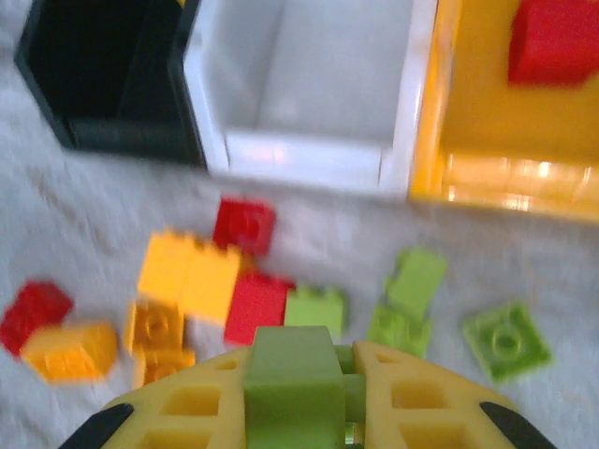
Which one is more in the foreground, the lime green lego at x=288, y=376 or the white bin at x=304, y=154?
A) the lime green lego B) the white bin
A

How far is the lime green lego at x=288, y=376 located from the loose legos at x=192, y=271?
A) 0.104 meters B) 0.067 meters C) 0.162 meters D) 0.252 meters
C

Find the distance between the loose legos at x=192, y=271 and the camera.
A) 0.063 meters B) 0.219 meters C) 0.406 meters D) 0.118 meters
B

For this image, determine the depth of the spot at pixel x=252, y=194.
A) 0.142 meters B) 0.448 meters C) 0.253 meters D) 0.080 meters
C

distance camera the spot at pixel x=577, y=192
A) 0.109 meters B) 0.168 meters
B

